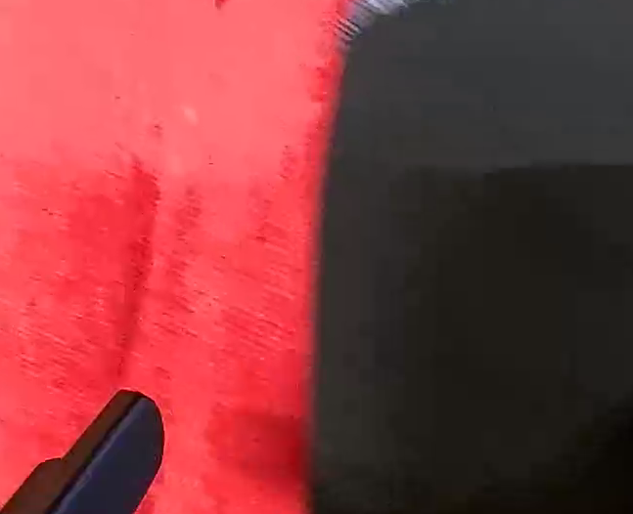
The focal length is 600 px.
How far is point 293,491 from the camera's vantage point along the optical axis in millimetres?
197

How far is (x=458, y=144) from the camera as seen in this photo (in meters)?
0.124

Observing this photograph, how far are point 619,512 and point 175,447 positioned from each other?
6.45 inches

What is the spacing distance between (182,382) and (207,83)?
0.118 meters

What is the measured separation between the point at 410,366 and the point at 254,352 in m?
0.097

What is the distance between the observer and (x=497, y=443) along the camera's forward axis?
112 mm

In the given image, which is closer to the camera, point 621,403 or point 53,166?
point 621,403

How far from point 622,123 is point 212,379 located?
16.2 centimetres

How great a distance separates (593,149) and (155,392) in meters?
0.180

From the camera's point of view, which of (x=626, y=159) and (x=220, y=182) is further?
(x=220, y=182)

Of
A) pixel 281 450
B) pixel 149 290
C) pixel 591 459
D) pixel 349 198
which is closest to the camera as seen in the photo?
pixel 591 459

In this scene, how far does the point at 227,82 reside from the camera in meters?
0.232

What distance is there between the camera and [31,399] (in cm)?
23.1

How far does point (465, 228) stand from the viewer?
121 mm

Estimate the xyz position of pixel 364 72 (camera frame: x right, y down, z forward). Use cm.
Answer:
(1.1, -4.3, 13.7)

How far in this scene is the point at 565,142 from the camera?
0.379 feet

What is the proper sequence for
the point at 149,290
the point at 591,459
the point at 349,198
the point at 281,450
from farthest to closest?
the point at 149,290 > the point at 281,450 > the point at 349,198 > the point at 591,459

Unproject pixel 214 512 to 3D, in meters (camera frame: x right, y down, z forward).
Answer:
(-0.040, 0.094, 0.209)

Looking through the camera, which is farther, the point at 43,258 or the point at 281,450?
the point at 43,258

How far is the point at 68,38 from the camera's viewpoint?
0.245 metres

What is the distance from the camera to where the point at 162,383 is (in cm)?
22.4

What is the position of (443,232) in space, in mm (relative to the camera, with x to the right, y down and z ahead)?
(26, -5, 123)

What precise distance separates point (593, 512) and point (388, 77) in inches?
4.12
